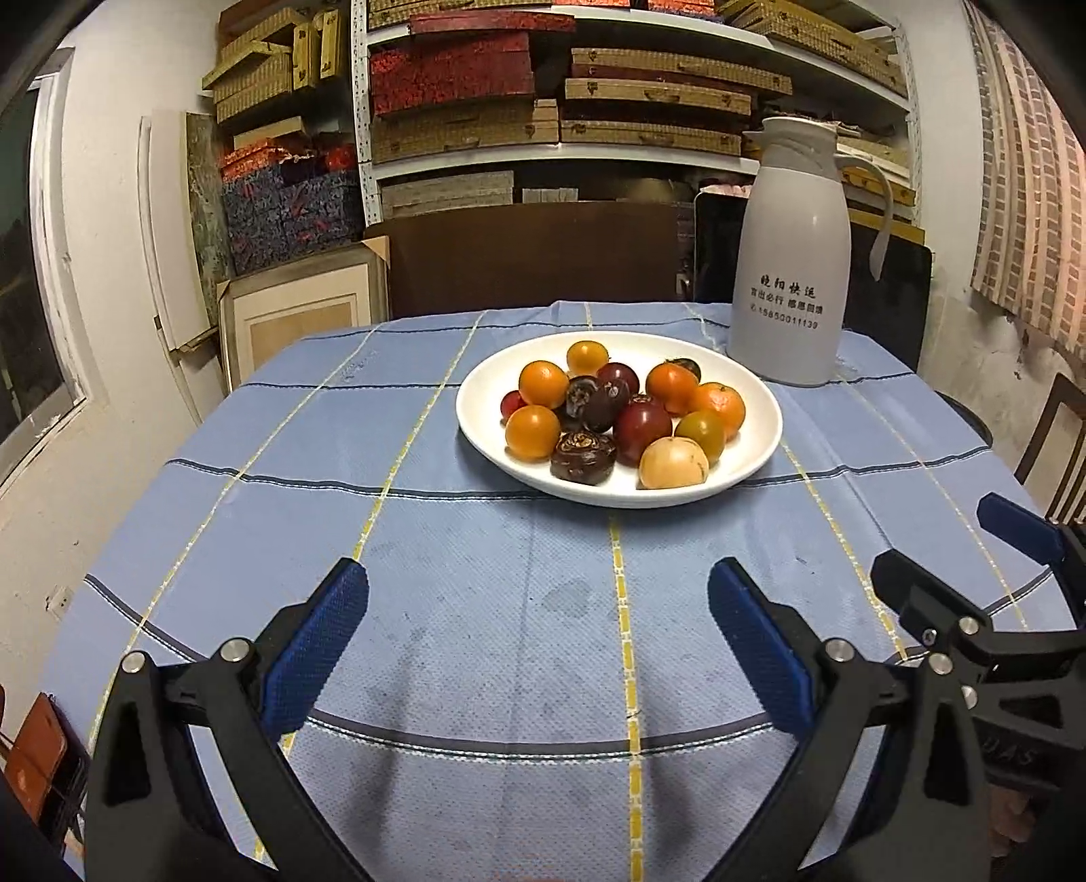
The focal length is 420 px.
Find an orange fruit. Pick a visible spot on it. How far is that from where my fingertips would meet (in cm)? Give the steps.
Where the fingertips would meet: at (536, 555), depth ≈ 13.1 cm
Orange fruit: at (541, 384), depth ≈ 28.8 cm
Forward = object depth - fingertip depth = 28.8 - 13.1 = 15.7 cm
Right of the fingertips ≈ 0.3 cm
Down from the fingertips ≈ -7.8 cm
Straight-line distance = √(forward² + right² + down²) = √(15.7² + 0.3² + (-7.8)²) = 17.5 cm
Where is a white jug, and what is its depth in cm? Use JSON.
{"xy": [797, 234], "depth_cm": 31.7}
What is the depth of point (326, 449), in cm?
33.0
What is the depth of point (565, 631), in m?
0.191
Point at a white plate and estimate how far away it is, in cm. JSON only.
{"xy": [484, 387], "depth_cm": 34.9}
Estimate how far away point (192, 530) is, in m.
0.245
